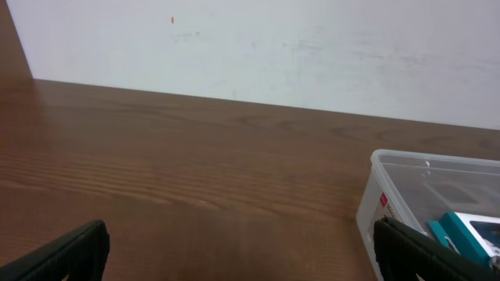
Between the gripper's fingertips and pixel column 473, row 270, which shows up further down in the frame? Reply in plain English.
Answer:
In the frame, pixel column 473, row 270 appears further down.
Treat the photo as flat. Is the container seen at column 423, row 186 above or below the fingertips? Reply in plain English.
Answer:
The container seen at column 423, row 186 appears above the fingertips in the photo.
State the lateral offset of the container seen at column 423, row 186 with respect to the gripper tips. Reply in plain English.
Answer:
The lateral move that lines the hand up with the container seen at column 423, row 186 is 21.5 cm right.
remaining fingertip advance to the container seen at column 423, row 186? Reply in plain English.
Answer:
The container seen at column 423, row 186 lies ahead of the gripper tips, along the gripper axis, by 18.7 cm.
